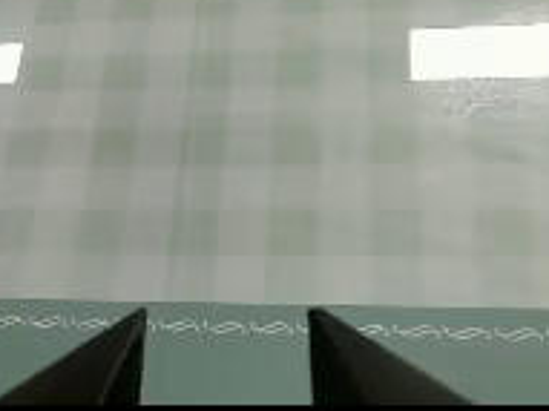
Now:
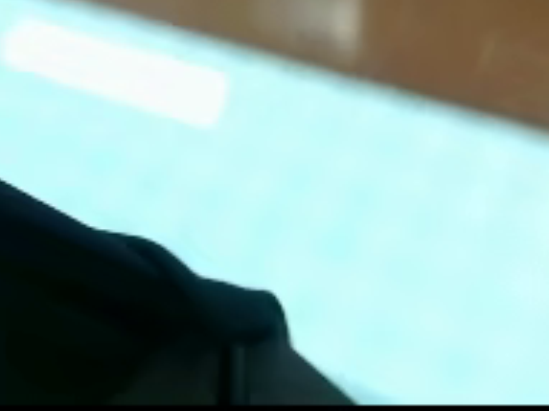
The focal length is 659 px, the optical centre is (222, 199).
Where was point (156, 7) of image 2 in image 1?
out of view
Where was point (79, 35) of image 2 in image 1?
out of view
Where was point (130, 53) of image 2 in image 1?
out of view
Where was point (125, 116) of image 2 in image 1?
out of view
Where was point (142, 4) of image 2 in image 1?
out of view
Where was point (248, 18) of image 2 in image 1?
out of view
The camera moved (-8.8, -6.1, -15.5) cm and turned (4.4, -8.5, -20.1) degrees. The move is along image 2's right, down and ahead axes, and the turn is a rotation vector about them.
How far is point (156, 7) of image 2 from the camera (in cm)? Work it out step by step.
In image 1: out of view, so can't triangulate
Estimated depth ≈ 86.7 cm
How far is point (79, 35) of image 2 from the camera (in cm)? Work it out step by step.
In image 1: out of view, so can't triangulate
Estimated depth ≈ 83.0 cm
